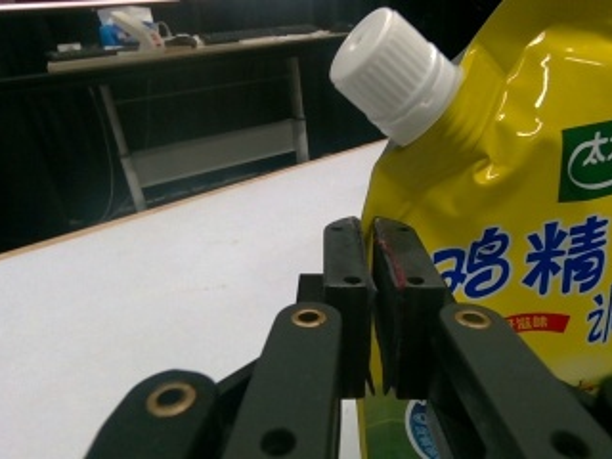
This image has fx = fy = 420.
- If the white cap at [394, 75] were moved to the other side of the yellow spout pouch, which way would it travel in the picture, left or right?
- Right.
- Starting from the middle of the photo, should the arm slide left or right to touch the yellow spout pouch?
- Right.
